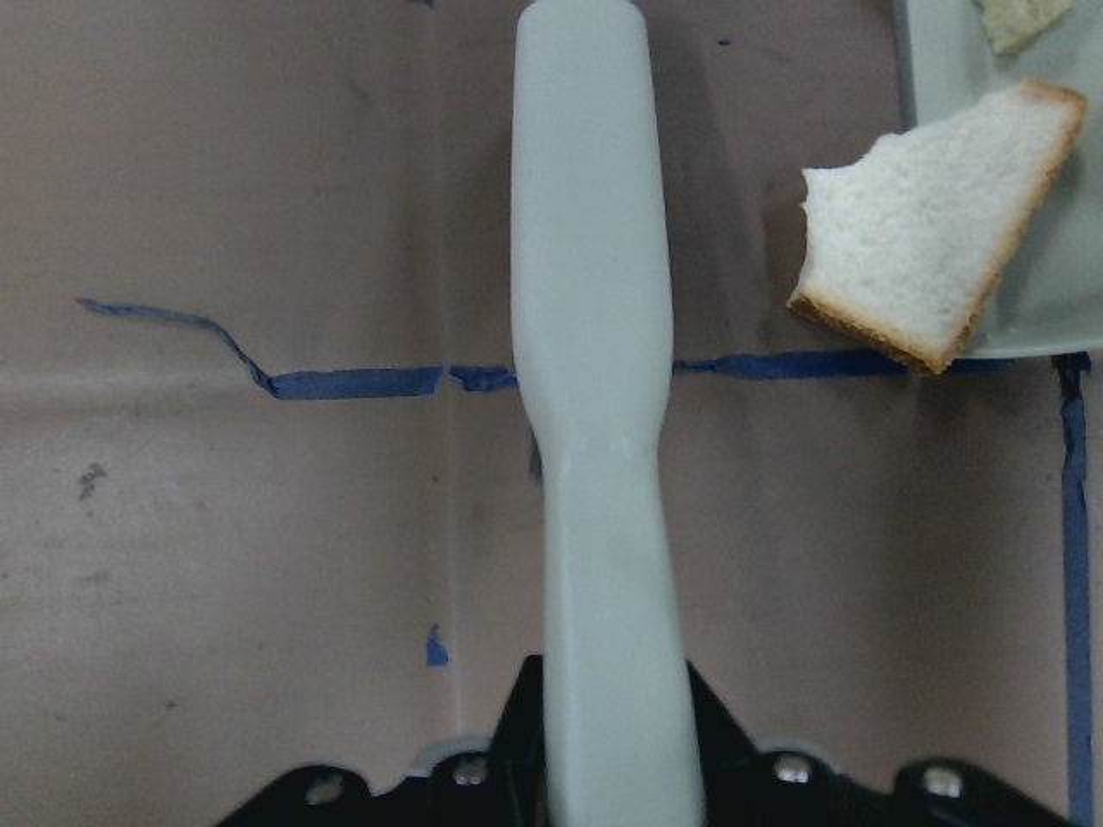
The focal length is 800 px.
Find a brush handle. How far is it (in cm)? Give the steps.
Pixel: (592, 262)
Edges: (529, 419), (665, 410)
Size in the image = sqrt((665 - 529)**2 + (419 - 410)**2) = 136 px
True size ~ 2.4 cm
Depth = focal length * true size / size in the image = 800 * 2.4 / 136 = 14.1 cm
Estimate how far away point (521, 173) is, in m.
0.159
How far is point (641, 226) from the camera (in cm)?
15.1
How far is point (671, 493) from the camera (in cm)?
29.0
